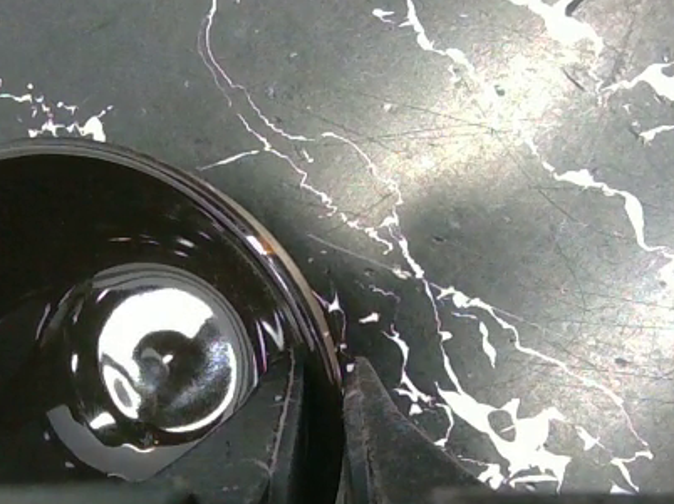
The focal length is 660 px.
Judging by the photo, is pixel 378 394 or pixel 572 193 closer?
pixel 378 394

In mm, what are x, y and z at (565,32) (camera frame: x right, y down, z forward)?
(58, -55, 169)

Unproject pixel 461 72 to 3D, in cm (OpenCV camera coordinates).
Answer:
(3.2, -4.6, 17.3)

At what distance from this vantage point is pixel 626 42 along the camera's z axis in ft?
0.55

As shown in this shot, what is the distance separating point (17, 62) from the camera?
0.626ft

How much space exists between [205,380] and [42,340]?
0.04m

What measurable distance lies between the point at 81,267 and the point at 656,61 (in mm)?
154

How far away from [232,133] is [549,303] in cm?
9.7

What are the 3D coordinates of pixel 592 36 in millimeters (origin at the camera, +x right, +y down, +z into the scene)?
(64, -54, 168)

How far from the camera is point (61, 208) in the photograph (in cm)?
15.0

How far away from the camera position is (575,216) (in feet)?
0.56

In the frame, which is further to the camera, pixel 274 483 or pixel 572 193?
pixel 572 193

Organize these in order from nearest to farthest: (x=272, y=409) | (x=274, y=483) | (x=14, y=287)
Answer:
1. (x=274, y=483)
2. (x=272, y=409)
3. (x=14, y=287)

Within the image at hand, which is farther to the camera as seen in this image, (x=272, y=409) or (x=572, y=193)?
(x=572, y=193)

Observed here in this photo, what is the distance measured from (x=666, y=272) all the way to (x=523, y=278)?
0.117 feet

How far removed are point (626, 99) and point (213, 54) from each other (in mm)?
109

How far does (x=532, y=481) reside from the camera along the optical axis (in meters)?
0.17

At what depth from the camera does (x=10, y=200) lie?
0.14 m

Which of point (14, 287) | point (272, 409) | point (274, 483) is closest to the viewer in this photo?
point (274, 483)

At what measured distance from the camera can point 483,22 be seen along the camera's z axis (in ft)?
0.56

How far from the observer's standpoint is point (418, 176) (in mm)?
176

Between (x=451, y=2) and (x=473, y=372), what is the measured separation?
9.7cm

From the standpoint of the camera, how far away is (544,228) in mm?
172
